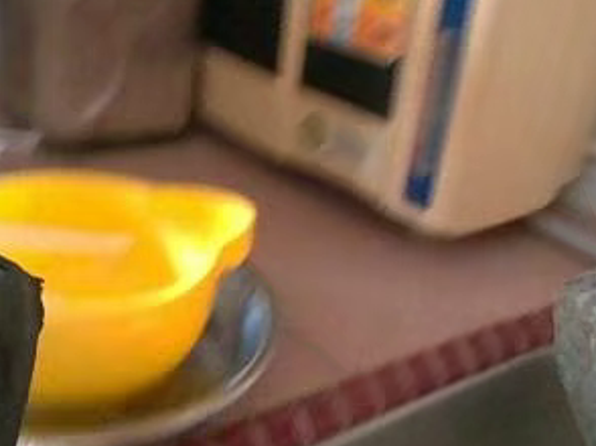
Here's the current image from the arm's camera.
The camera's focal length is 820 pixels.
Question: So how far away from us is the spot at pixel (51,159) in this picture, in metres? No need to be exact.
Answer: 0.49 m.

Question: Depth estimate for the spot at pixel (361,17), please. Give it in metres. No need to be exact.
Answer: 0.42 m.

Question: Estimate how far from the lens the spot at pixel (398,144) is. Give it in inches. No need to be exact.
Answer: 16 in.

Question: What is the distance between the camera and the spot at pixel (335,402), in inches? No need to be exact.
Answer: 13 in.

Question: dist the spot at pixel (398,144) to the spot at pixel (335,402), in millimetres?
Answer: 153 mm.

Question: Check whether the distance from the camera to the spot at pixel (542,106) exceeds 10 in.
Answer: Yes.

